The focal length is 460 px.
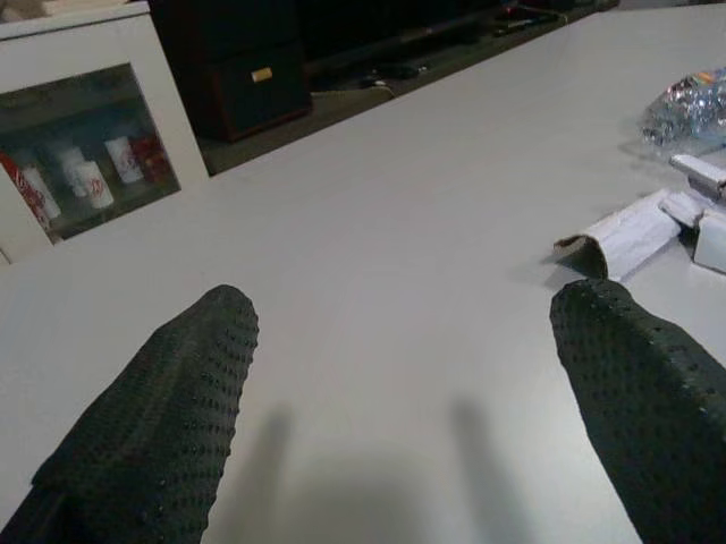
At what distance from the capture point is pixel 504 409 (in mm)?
197

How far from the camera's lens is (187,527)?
0.218 feet

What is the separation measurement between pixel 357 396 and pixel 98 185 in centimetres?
79.8

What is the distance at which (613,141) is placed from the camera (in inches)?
16.11

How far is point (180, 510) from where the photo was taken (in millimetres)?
64

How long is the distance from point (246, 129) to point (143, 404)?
3.109 ft

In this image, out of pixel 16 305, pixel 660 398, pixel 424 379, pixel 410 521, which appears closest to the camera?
pixel 660 398

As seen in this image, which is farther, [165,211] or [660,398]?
[165,211]

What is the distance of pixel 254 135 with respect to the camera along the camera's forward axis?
0.94 meters

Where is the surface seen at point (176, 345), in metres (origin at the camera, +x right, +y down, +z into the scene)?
(-0.030, 0.011, 0.072)

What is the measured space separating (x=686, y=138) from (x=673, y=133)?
0.01 meters

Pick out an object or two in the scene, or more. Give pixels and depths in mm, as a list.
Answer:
- cardboard [629,231]: 247 mm

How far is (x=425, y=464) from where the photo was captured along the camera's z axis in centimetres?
18.3

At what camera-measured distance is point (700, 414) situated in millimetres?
58

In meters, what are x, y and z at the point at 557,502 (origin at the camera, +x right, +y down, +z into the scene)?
(0.067, 0.081, 0.162)

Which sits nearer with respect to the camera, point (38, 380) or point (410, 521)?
point (410, 521)

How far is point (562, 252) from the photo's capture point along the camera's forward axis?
286 millimetres

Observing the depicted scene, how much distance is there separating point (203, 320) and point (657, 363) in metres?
0.07
